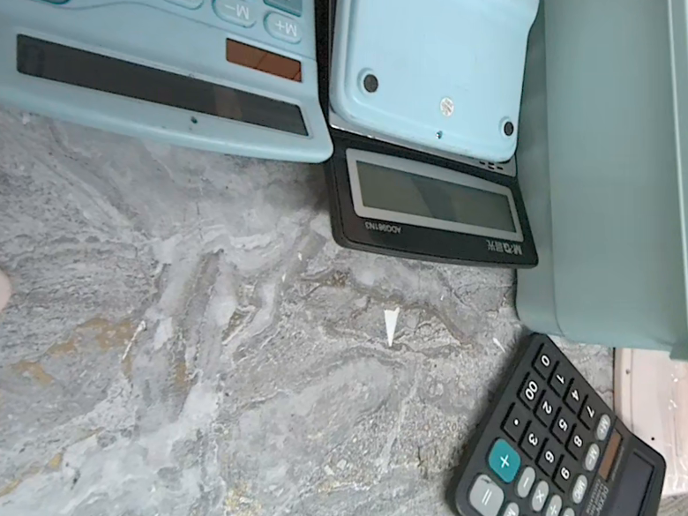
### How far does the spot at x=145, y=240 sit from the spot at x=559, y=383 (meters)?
Approximately 0.246 m.

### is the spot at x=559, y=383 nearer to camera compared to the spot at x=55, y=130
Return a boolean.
False

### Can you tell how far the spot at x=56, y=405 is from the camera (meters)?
Approximately 0.249 m.

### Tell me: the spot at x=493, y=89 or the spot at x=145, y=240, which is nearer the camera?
The spot at x=145, y=240.

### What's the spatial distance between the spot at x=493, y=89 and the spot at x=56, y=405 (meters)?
Approximately 0.227 m.

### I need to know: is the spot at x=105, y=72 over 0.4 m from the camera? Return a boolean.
False

